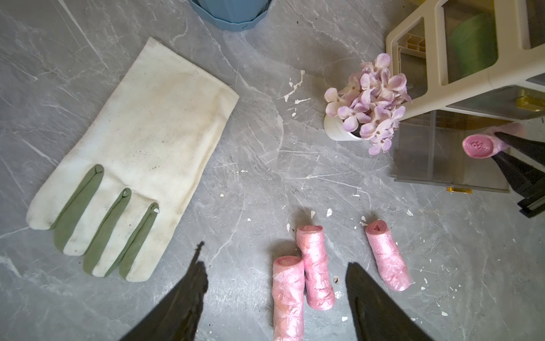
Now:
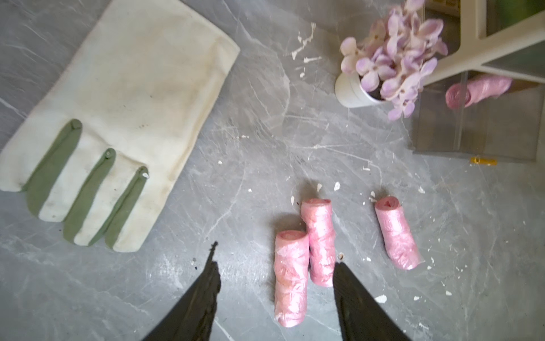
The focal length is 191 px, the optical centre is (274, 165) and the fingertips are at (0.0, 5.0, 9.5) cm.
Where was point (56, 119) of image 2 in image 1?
[82, 165]
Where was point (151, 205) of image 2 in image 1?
[161, 236]
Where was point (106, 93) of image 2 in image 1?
[125, 141]
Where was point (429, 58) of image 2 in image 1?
[399, 105]
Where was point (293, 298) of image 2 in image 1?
[290, 322]
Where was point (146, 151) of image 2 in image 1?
[157, 188]
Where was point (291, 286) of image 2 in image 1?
[288, 310]
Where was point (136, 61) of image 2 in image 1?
[150, 112]
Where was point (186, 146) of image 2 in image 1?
[192, 183]
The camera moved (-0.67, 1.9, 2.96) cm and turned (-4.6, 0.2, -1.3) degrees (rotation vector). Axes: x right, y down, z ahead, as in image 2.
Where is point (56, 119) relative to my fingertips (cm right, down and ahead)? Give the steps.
In image 1: (82, 165)
Lens distortion: small, but non-square pixels can throw off triangulation
Estimated depth ≈ 18.2 cm
Right of the camera ≈ -20.9 cm
Down from the camera ≈ -4.1 cm
From the fingertips = (right, down, depth) − fingertips = (-20.9, -4.1, 18.2) − (0.0, 5.0, 9.5) = (-20.9, -9.1, 8.7) cm
Would closing now pinch that exact spot? no
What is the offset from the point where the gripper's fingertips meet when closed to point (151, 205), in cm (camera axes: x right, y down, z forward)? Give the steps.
In image 1: (161, 236)
Lens distortion: small, but non-square pixels can throw off triangulation
Estimated depth ≈ 20.6 cm
Right of the camera ≈ -13.3 cm
Down from the camera ≈ 4.0 cm
From the fingertips = (right, down, depth) − fingertips = (-13.3, 4.0, 20.6) − (0.0, 5.0, 9.5) = (-13.3, -1.0, 11.1) cm
Would closing now pinch that exact spot? no
